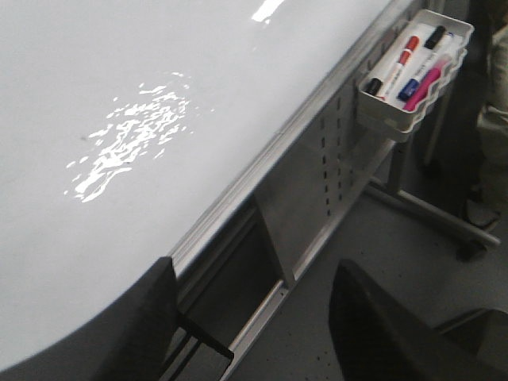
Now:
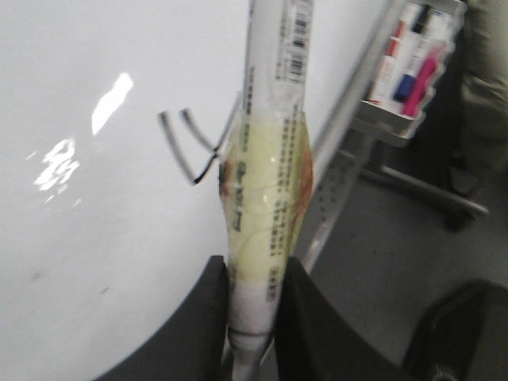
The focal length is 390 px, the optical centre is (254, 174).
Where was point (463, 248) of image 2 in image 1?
[472, 278]
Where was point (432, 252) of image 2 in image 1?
[441, 278]
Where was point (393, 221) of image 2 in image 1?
[405, 245]
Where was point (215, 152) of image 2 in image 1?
hidden
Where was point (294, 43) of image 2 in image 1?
out of view
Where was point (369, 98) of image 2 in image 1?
[377, 95]
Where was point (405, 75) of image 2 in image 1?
[411, 79]
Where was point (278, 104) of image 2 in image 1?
out of view
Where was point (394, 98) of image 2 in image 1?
[398, 96]
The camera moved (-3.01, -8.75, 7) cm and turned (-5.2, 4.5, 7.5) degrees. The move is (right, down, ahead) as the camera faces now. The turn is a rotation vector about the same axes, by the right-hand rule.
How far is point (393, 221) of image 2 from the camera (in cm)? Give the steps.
Same point in image 1: (405, 245)
Lens distortion: small
Without the rotation = (405, 245) rotated by (5.2, -4.5, -7.5) degrees = (375, 190)
Disparity in y = 190 - 221 = -31 px
Pixels from centre = 190 - 174 = 16 px
Depth = (focal length · move down - pixels from centre · move ahead) / disparity = (390 · (-8.75) - 16 · 7) / (-31) = (-3412.5 - 112) / (-31) = -3524.5 / (-31) = 113.7 cm
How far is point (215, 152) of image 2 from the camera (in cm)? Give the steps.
Same point in image 1: hidden, so can't triangulate
Depth ≈ 24.8 cm
